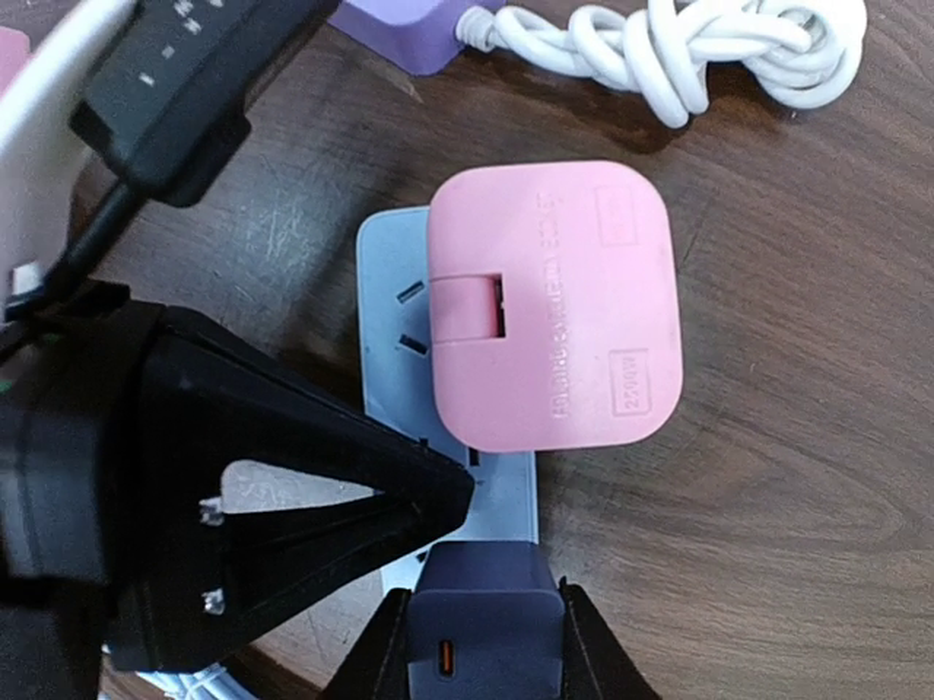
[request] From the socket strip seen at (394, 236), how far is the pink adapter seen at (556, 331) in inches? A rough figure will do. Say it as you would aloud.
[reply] Two inches
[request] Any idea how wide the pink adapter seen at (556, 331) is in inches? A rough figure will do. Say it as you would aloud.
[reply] Two inches
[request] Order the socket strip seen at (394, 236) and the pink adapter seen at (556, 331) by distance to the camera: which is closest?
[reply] The pink adapter
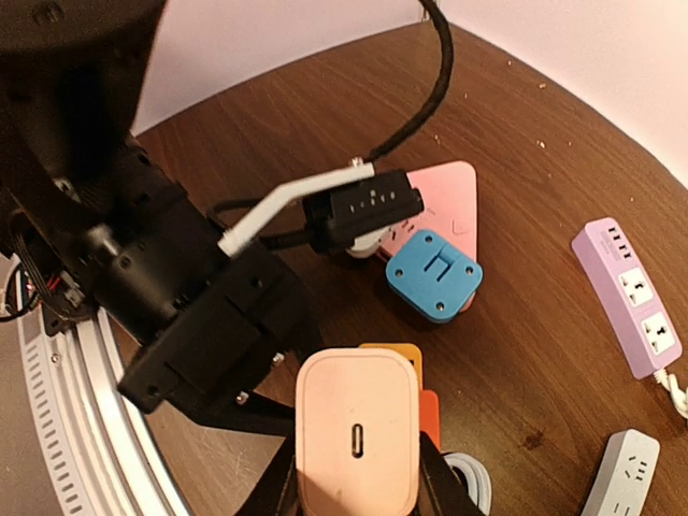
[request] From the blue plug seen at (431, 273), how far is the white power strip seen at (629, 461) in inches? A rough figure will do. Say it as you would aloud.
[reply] Nine inches
